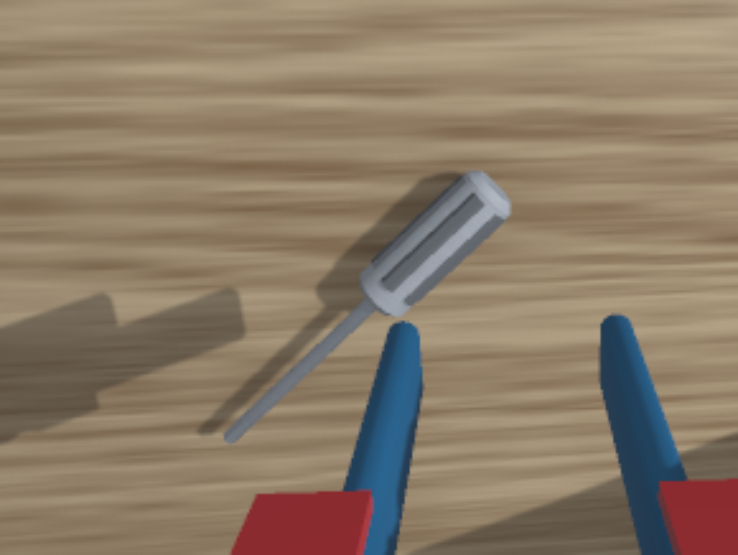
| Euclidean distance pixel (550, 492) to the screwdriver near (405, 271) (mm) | 135 |
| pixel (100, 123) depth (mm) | 250 |
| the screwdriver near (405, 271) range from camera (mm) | 241 |
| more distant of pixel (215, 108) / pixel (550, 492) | pixel (550, 492) |
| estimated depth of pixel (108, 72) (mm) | 242 |
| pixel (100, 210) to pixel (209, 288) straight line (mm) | 47 |
